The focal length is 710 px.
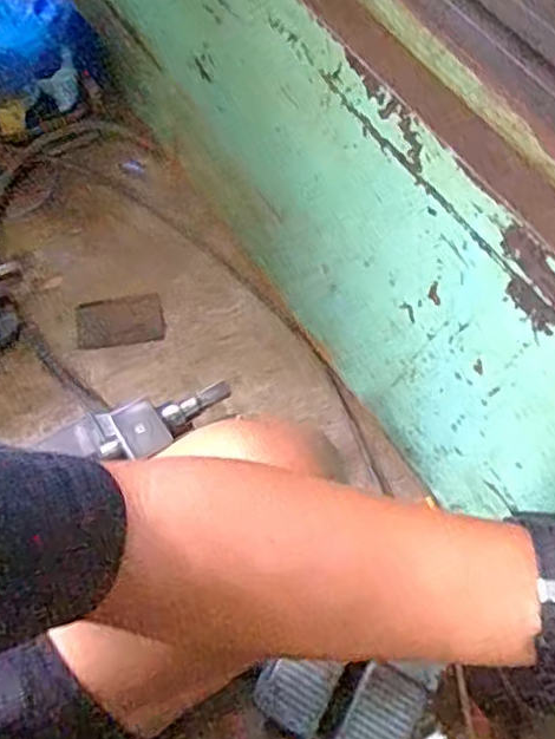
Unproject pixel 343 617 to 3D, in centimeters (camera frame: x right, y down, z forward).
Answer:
(2.9, 11.1, 34.2)

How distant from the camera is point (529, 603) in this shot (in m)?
0.33

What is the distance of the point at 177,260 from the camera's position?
1.03m

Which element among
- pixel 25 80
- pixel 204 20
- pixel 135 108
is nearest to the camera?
pixel 204 20

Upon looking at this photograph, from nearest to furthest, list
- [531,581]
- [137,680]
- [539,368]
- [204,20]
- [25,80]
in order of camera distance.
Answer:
[531,581], [137,680], [539,368], [204,20], [25,80]

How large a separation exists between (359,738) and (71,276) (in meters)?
0.67

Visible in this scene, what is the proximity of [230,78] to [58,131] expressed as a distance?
41.4 centimetres

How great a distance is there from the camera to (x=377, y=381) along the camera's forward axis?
0.88 meters

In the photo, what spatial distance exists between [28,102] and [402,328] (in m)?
0.71

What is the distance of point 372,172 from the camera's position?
2.031ft

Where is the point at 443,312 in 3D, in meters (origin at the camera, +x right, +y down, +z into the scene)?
(0.151, -0.055, 0.652)

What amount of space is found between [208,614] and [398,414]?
0.55 metres

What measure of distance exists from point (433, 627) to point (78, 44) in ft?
3.11

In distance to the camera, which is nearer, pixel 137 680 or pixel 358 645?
pixel 358 645

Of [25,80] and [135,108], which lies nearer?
[25,80]

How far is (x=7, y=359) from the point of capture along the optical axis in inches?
36.18

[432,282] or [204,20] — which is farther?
[204,20]

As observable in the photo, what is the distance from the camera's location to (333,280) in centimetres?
81.8

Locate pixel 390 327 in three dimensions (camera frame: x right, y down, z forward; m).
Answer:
(0.121, -0.048, 0.766)

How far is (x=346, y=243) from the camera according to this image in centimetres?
74.7

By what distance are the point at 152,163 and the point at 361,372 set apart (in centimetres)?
47.7

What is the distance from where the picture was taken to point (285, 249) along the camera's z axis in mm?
898

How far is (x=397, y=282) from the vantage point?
69.7 centimetres
